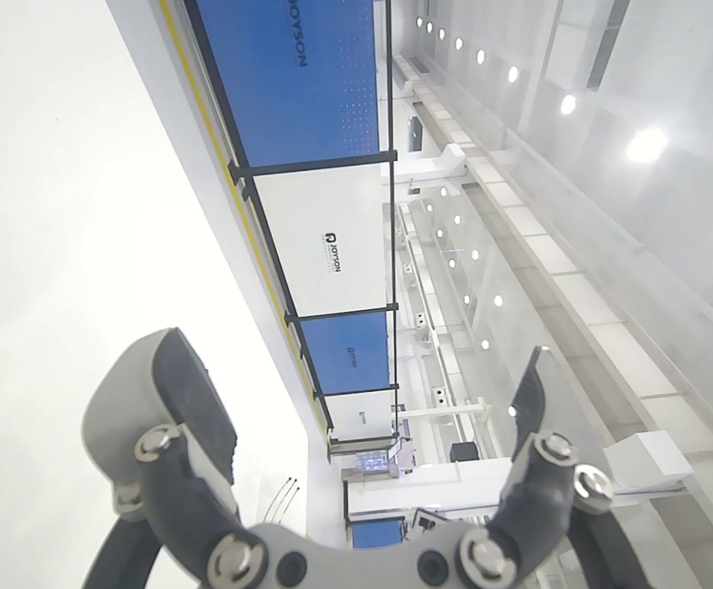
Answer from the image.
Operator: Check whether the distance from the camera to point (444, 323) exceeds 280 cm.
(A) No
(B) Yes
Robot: B
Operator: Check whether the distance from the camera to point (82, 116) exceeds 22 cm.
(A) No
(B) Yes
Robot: B
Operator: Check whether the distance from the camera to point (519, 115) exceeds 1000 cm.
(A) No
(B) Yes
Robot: A
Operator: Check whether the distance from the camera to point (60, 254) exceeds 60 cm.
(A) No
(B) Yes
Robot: A
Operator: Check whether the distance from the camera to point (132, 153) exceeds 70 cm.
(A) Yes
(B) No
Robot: B
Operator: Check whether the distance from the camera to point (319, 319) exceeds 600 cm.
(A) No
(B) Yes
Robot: A
